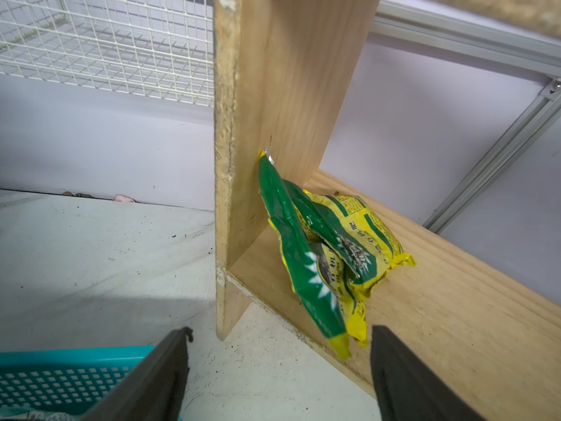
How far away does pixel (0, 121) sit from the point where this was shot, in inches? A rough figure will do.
15 in
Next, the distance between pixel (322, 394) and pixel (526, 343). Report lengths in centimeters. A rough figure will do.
26 cm
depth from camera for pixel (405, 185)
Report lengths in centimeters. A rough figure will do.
51 cm
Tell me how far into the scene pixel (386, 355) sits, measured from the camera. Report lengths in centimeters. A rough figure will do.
8 cm
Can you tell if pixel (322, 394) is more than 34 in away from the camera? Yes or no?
no
